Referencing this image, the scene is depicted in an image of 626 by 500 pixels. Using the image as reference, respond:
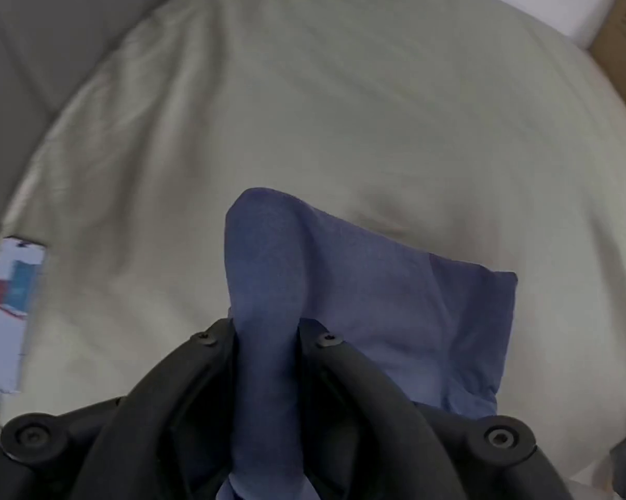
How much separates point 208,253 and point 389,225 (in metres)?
0.167

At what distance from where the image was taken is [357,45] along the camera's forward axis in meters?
0.373

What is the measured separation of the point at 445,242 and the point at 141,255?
0.938 feet

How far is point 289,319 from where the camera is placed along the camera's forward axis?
0.104m

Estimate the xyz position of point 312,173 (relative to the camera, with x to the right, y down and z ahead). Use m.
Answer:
(0.001, -0.075, 0.283)

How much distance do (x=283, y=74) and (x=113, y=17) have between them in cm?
29.6

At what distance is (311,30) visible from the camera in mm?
376

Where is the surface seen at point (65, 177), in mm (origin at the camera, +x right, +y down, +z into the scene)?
(-272, -70, 239)

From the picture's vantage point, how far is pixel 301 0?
415 mm

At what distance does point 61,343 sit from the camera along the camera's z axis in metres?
0.192

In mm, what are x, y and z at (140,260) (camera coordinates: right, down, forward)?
(-150, 14, 230)

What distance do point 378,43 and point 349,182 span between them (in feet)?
0.938

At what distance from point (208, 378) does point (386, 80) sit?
0.403 metres

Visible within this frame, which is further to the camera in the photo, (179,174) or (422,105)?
(422,105)

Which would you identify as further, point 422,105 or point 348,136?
point 422,105

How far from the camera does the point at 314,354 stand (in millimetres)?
88

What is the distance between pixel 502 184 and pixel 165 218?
0.384 metres

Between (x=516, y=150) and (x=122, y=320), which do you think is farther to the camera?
(x=516, y=150)

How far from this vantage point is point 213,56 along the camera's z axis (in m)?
0.327

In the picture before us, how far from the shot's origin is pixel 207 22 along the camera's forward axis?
14.17 inches

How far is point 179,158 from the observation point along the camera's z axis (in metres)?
0.267
